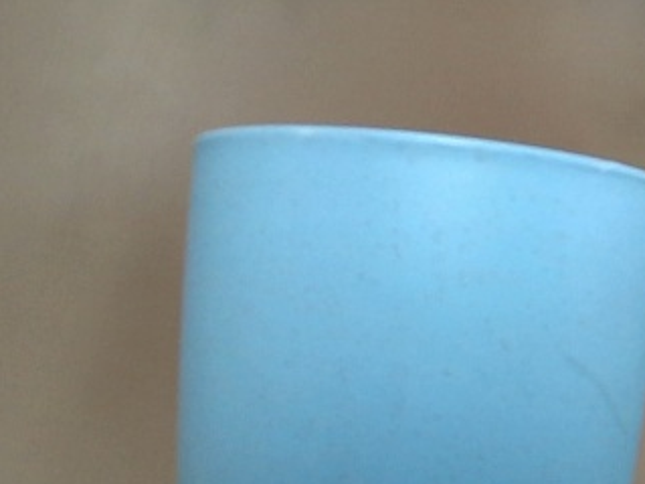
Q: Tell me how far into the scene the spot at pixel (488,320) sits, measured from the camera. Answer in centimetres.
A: The depth is 9.8 cm.
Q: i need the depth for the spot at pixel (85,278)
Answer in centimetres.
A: Around 54.1 cm.
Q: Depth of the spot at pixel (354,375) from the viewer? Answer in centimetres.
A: Approximately 10.0 cm.
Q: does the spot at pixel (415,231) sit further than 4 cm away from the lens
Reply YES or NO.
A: YES
